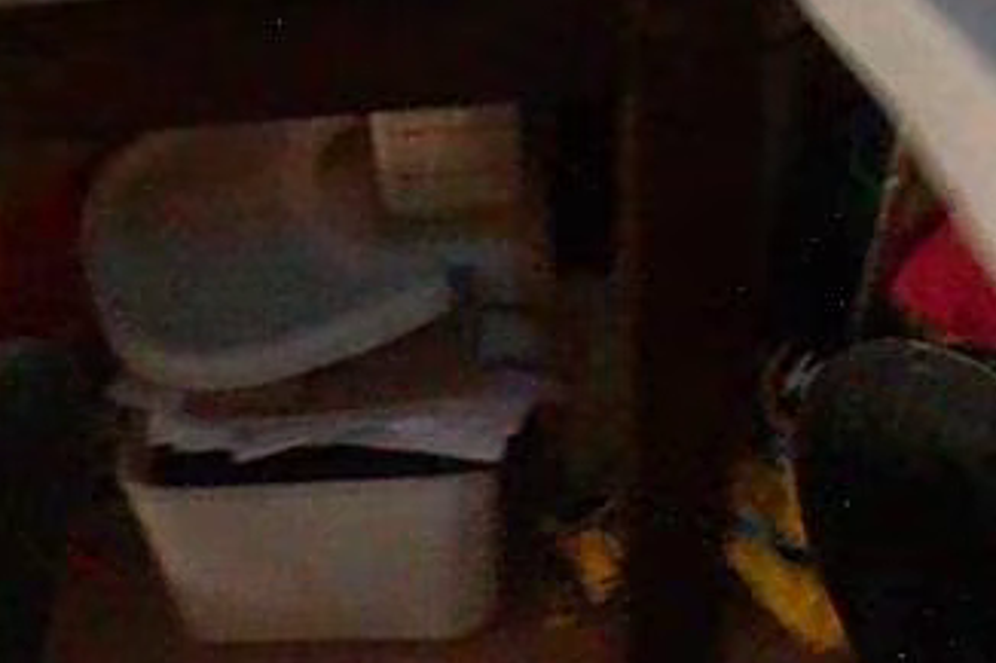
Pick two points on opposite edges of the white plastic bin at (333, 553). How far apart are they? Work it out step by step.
True size: about 27.1 cm
Edges: (150, 544), (495, 562)
Apparent size = sqrt((495 - 150)^2 + (562 - 544)^2) = 345 px
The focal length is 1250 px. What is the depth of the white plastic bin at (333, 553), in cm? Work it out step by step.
Depth = focal length * true size / apparent size = 1250 * 27.1 / 345 = 98.2 cm
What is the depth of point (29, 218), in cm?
118.0
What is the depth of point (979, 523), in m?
0.074
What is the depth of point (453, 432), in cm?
90.3
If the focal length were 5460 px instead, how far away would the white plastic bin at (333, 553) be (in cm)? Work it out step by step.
Depth = focal length * true size / apparent size = 5460 * 27.1 / 345 = 428.9 cm
